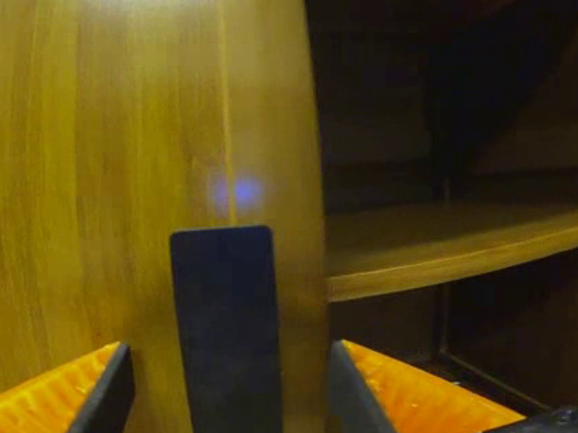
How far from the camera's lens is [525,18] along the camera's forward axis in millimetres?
320

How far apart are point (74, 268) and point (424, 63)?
1.590ft

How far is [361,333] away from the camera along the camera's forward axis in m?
0.549

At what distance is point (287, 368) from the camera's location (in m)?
0.158

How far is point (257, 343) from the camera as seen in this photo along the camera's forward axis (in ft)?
0.397

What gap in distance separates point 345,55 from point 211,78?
371 millimetres

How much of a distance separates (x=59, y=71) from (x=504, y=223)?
0.265 metres

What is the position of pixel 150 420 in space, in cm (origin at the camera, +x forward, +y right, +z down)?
(15.0, -5.0, 9.4)

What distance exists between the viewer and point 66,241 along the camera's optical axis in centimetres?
13.5

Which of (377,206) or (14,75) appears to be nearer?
(14,75)

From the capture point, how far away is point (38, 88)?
0.127 meters

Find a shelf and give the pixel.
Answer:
(477, 239)

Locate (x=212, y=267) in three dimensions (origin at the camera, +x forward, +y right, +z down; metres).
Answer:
(0.115, -0.020, 0.016)

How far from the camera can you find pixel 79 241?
0.136 m

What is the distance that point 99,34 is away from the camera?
0.431 feet

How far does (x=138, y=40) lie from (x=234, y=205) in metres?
0.075

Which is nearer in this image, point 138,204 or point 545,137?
point 138,204

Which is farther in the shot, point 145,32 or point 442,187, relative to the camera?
point 442,187
